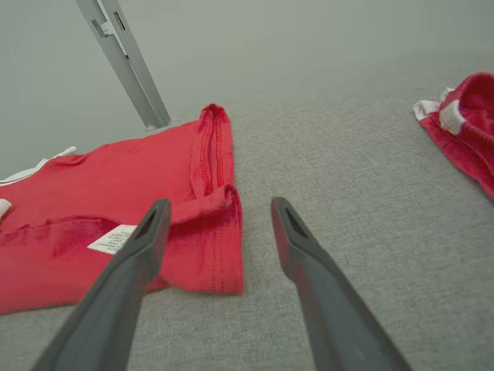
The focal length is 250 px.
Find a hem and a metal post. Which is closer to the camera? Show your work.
Hem: pixel (216, 243), depth ≈ 17.3 cm
Metal post: pixel (129, 67), depth ≈ 59.8 cm
Compare the depths: 17.3 < 59.8
Closer: hem
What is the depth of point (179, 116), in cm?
67.8
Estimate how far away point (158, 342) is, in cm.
15.2
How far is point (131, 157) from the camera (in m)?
0.321
